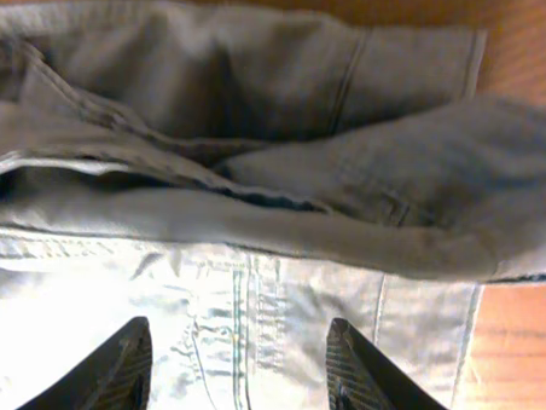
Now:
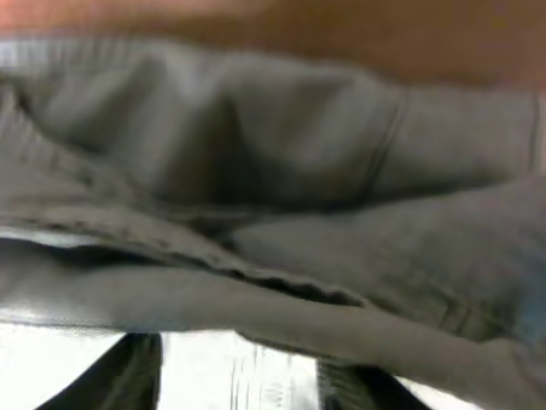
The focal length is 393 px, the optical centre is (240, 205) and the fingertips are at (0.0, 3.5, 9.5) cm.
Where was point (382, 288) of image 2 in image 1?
[344, 196]
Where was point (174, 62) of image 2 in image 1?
[175, 16]
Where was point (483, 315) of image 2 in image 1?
[419, 211]
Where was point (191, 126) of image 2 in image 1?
[191, 71]
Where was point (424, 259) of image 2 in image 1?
[376, 171]
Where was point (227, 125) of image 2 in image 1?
[221, 68]
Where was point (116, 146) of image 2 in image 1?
[130, 92]
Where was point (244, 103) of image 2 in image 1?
[234, 48]
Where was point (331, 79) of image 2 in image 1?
[303, 23]
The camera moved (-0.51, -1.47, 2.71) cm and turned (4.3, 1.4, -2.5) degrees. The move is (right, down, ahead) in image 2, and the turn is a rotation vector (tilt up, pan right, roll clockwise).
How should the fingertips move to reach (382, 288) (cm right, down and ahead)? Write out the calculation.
In image 1: (344, 196)
Lens distortion: small
With the camera's turn undone = (344, 196) rotated by (-4.3, -1.4, 2.5) degrees = (334, 230)
Shift in y = 230 - 288 = -58 px
Pixels from centre = 230 - 205 = 25 px
Depth = (focal length · move down - pixels from centre · move ahead) / shift = (393 · (-1.47) - 25 · 2.71) / (-58) = (-577.71 - 67.75) / (-58) = -645.46 / (-58) = 11.1 cm
Right of the camera = (x - centre x) · depth / focal length = (382 - 240) · 11.1 / 393 = 4.0 cm
Down from the camera = (y - centre y) · depth / focal length = (288 - 205) · 11.1 / 393 = 2.3 cm
Offset = (right, down, depth) - fingertips = (4.0, 2.3, 11.1) - (0.0, 3.5, 9.5) = (4.0, -1.2, 1.6) cm
Between the fingers? no
